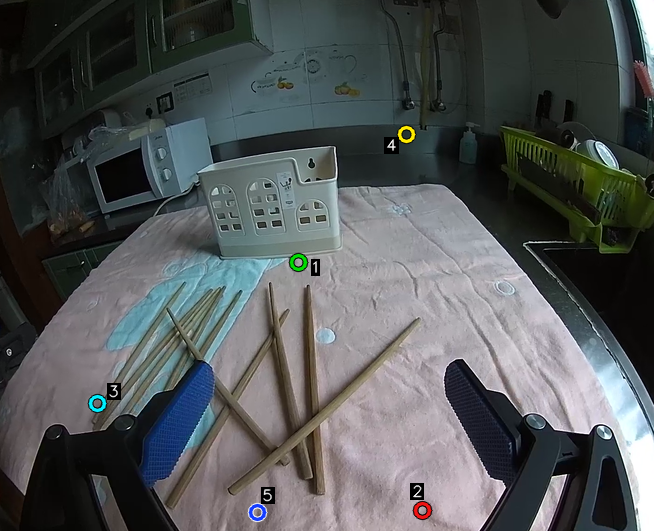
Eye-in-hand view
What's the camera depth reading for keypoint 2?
About 0.131 m.

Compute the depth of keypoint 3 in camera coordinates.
About 0.211 m.

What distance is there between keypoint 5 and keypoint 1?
About 0.317 m.

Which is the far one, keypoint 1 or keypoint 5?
Keypoint 1.

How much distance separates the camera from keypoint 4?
About 1.071 m.

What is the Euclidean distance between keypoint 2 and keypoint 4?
About 1.205 m.

